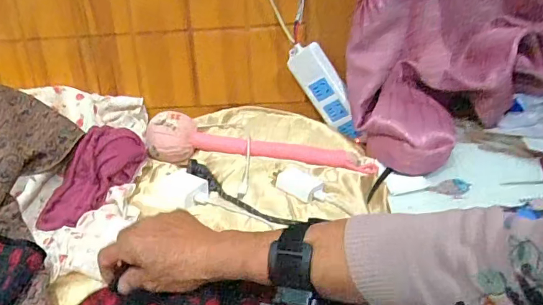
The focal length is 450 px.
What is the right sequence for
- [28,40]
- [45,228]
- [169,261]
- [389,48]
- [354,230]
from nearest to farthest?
[354,230]
[169,261]
[45,228]
[389,48]
[28,40]

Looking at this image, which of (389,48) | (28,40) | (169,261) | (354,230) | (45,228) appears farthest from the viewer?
(28,40)

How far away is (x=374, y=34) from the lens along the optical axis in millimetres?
658

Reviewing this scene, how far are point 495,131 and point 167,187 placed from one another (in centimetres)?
53.4

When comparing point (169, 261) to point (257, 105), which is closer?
point (169, 261)

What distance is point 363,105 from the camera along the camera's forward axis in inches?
27.06

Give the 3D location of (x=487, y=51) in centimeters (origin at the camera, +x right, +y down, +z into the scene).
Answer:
(35.9, -16.9, 75.7)

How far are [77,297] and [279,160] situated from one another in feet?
1.054

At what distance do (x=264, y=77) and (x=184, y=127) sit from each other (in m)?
0.166

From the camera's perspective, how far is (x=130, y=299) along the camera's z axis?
438mm

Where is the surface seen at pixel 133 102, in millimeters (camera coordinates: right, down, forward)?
(-237, -86, 760)

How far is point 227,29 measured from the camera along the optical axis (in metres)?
0.729

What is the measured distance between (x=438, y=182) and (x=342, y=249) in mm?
344

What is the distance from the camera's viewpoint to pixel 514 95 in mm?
744

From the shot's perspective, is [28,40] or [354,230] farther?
[28,40]

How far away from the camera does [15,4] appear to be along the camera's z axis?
710 mm

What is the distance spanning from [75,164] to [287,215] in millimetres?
308

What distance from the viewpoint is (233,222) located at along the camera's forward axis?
1.816ft

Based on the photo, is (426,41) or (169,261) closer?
(169,261)

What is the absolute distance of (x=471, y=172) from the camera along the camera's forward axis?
66.0 cm

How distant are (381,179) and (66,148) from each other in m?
0.445

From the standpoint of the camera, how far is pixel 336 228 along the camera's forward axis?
0.370 metres

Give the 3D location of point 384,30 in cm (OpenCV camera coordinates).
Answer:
(16.4, -17.9, 65.8)
